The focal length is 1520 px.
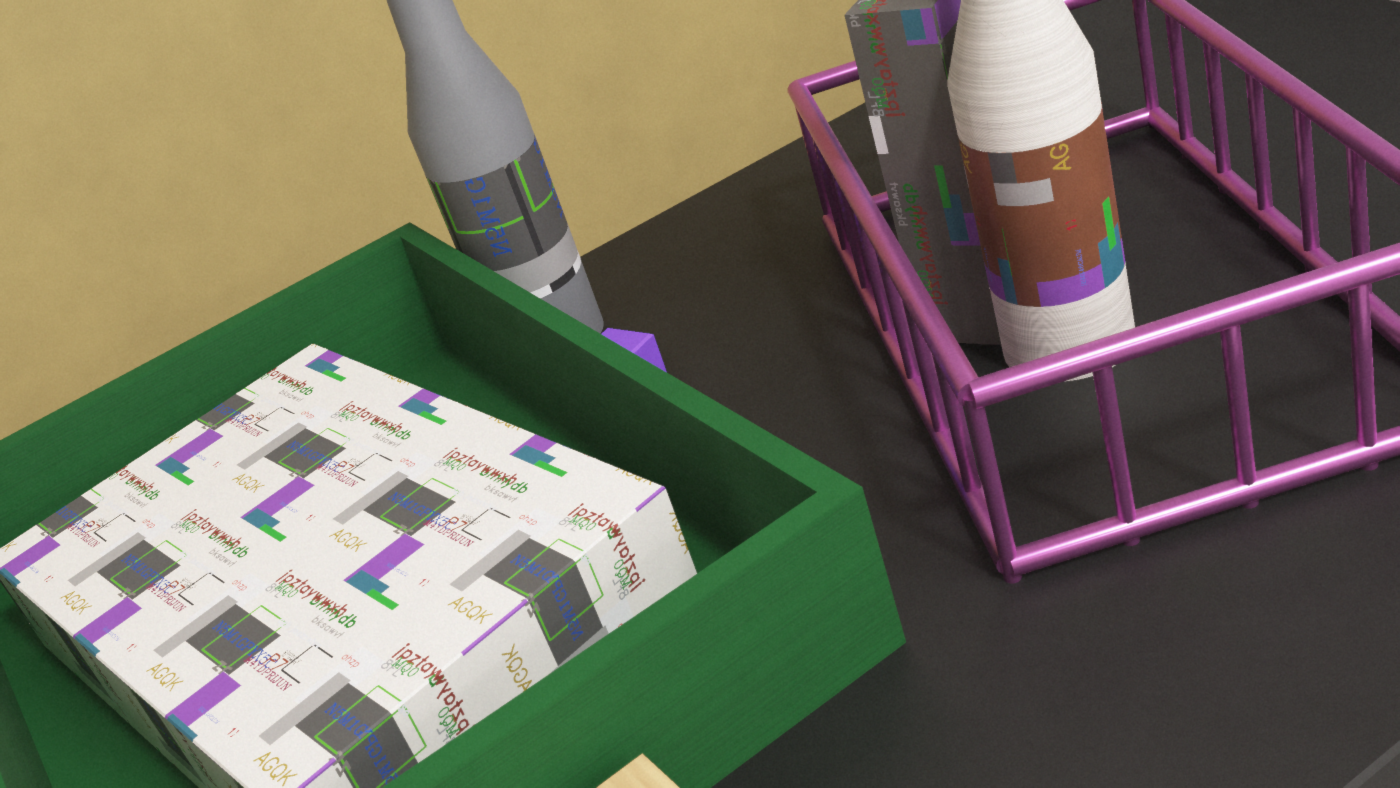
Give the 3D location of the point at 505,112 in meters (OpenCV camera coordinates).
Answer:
(-0.096, -0.140, 0.754)

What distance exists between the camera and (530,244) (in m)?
0.78

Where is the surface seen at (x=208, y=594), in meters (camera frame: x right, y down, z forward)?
(-0.200, 0.082, 0.619)

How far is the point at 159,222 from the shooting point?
3.579ft

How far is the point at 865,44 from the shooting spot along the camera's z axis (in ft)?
2.13

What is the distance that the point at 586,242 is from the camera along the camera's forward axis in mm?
1278

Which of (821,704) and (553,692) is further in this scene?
(821,704)

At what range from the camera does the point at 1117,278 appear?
659 mm

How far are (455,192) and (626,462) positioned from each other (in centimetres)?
17.3

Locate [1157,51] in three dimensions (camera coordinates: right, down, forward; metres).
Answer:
(0.280, -0.209, 0.929)

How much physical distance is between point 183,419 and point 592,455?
228 millimetres

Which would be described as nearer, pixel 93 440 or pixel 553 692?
pixel 553 692

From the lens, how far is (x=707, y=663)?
51.6 centimetres

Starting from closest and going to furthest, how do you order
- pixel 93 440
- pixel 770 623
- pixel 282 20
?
pixel 770 623 < pixel 93 440 < pixel 282 20

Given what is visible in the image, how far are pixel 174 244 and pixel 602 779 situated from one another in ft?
2.39

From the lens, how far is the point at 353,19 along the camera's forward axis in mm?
1113

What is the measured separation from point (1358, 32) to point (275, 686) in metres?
0.70

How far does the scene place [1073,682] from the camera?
53.0 centimetres

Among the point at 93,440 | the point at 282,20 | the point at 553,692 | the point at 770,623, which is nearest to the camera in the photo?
the point at 553,692

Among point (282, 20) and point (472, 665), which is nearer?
point (472, 665)

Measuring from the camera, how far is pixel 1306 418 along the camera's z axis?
0.61 metres

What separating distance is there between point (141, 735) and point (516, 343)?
0.811ft

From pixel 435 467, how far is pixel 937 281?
0.25m
